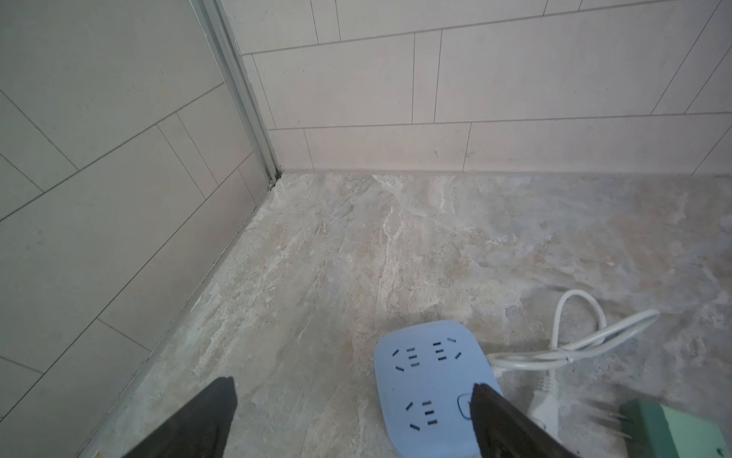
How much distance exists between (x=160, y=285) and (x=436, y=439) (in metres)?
0.396

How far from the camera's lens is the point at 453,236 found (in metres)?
0.363

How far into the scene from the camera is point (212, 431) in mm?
74

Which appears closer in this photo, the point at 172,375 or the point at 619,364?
the point at 619,364

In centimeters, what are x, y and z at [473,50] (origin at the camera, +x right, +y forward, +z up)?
(17.2, 36.5, 25.7)

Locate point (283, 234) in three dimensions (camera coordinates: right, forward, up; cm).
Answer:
(-11.4, 41.5, 1.3)

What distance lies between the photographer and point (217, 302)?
13.53 inches

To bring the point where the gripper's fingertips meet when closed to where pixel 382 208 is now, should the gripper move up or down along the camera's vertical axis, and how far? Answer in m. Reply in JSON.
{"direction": "up", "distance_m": 0.104}

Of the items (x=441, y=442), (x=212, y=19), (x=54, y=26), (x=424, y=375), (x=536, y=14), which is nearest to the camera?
(x=441, y=442)

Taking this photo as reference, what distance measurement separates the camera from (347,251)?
37.3 centimetres

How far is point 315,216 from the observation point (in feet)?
1.422

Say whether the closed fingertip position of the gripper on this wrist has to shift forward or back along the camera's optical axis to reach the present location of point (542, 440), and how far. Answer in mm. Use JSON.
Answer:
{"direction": "back", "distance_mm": 27}

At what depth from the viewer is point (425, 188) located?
0.443 m

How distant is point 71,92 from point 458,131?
1.672 feet

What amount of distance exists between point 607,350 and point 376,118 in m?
0.425

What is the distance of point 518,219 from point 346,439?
0.340m

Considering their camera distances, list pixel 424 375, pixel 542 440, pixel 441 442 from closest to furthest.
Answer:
1. pixel 542 440
2. pixel 441 442
3. pixel 424 375

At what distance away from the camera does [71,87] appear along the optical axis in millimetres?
270

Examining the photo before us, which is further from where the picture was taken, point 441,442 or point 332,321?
point 332,321

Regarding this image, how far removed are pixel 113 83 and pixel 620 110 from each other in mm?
674

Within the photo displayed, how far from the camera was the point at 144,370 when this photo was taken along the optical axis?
1.144 ft

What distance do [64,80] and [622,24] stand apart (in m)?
0.638

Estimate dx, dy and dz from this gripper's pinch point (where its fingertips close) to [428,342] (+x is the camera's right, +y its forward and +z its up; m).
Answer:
(0.070, 0.144, -0.035)

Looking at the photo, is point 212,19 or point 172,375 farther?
point 212,19

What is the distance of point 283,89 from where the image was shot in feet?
1.528

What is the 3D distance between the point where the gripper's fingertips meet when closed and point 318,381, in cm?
18.8

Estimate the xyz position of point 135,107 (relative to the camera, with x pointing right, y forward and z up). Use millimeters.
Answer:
(-279, 328, 164)
